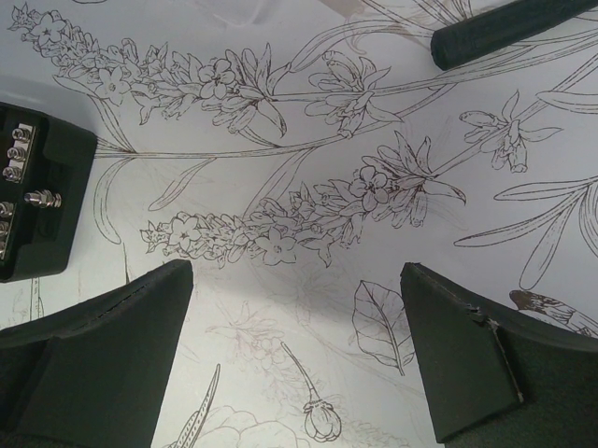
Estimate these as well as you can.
Question: distance camera the spot at (110, 269)
A. 0.098 m B. 0.204 m C. 0.295 m D. 0.142 m
Answer: B

Question: Going by depth from the camera, is the spot at (489, 361) the nearer one relative to the spot at (514, 200)?
A. No B. Yes
Answer: B

Question: For this image, determine the depth of the spot at (475, 130).
A. 0.179 m B. 0.110 m
Answer: A

Question: How far into the scene is the fuse box at (37, 205), counting from the camera?
A. 0.188 m B. 0.053 m C. 0.081 m D. 0.123 m
Answer: A

Question: Camera distance of the spot at (256, 85)?
A. 0.112 m B. 0.037 m C. 0.064 m D. 0.194 m
Answer: D

